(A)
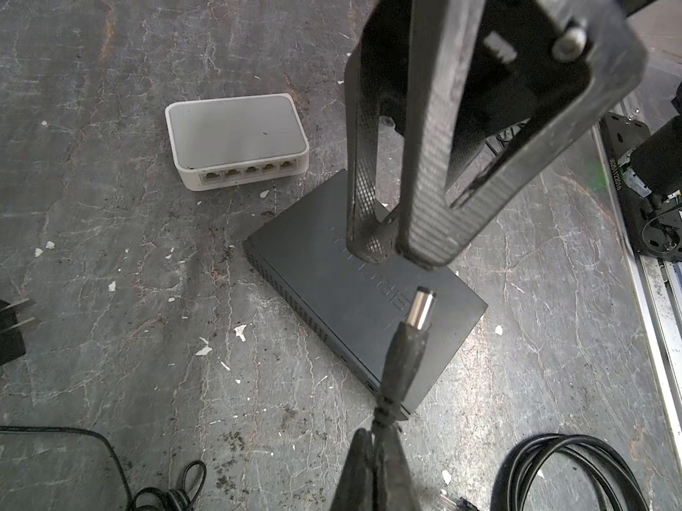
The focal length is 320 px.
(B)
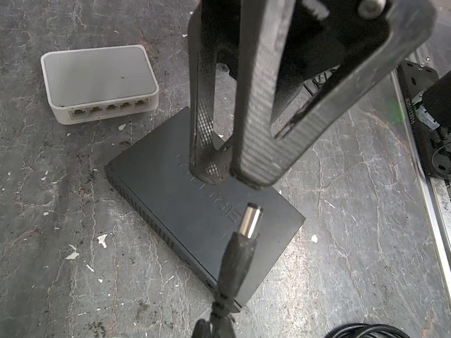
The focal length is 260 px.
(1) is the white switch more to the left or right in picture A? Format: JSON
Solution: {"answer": "left"}
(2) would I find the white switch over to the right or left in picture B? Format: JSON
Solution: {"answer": "left"}
